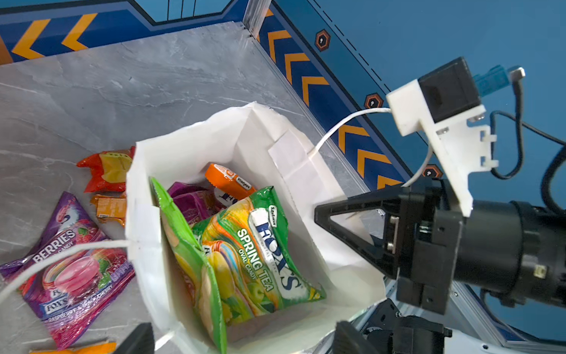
Prompt: Tell me the distance from the camera to the yellow-green Spring Tea packet at (256, 251). [cm] Tell me briefly.
Response: The depth is 26.1 centimetres.

Prompt: Say whether the orange packet at (226, 178) sits closer to the lens than the red sachet at (105, 168) does.
Response: yes

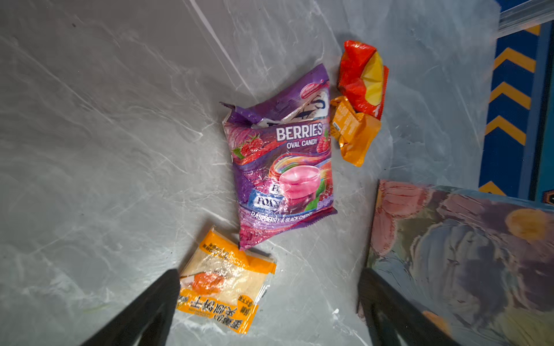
Prompt: Tell me the distance from the camera to the flat orange sachet at (221, 281). [cm] Tell me briefly.
Response: The depth is 18.7 centimetres.

Prompt: Say whether the spot at (434, 50) sits closer to the lens than the spot at (220, 236) does.
Response: no

